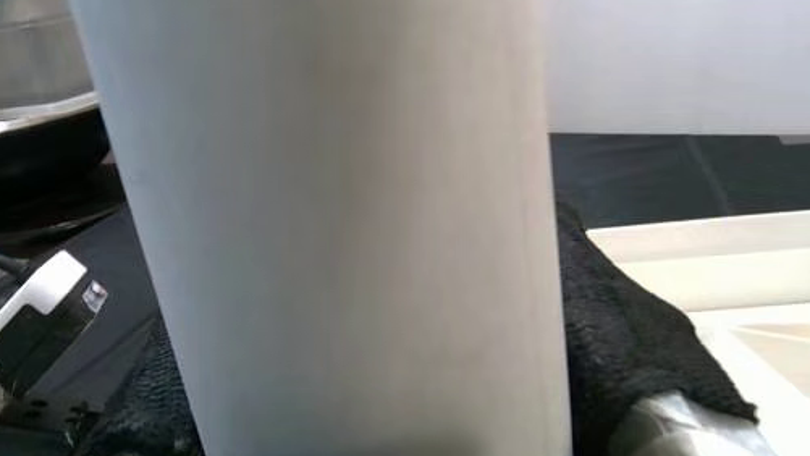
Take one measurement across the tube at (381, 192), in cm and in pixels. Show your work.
Actual size ≈ 4.0 cm
Edge pixels: (135, 217), (550, 176)
Size in the image = sqrt((550 - 135)^2 + (217 - 176)^2) = 417 px
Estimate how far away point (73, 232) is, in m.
0.52
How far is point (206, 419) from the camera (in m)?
0.06
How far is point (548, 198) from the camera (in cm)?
6.3
